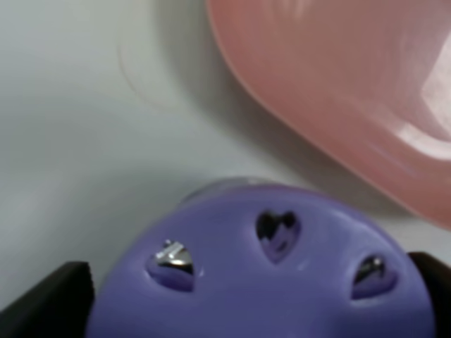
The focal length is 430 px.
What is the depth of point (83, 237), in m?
0.130
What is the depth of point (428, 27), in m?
0.129
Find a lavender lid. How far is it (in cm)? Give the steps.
Location: (282, 296)
Edge pixels: (121, 259), (410, 259)
Span in pixels = 410 - 121 = 289 px
Physical span ≈ 5.6 cm
Depth = focal length · physical span / span in pixels = 430 · 5.6 / 289 = 8.3 cm
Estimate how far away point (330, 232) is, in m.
0.082
